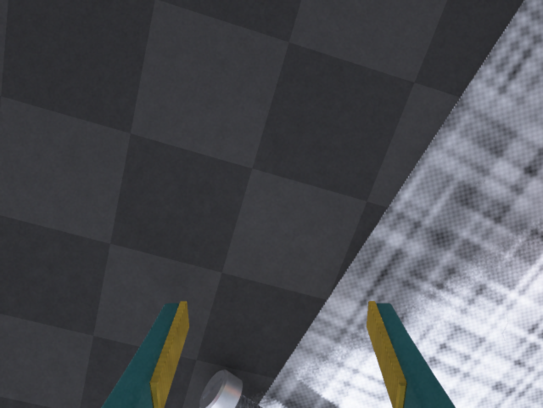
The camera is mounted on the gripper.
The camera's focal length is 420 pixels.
what is distance of point 47,36 to the camera
No need to be exact.
Answer:
approximately 11 centimetres
Which is at less depth: point 457,381 or point 158,87?
Answer:
point 158,87
Which of these two is further from the camera: point 20,285, point 362,79?
Answer:
point 20,285
Say how far point 158,87 is from point 26,246. No need to be exact.
Answer:
approximately 7 centimetres
In this picture, how far from the camera is point 26,246? No need to be exact.
Answer:
approximately 13 centimetres
the depth at point 468,101? No need to be exact.
Answer:
approximately 12 centimetres
How much distance lies between point 457,381 and point 362,79, point to point? No need to be exact.
Answer:
approximately 11 centimetres
Measure how far point 20,285 and point 468,101 are from each other. No need to be exact.
Answer:
approximately 15 centimetres
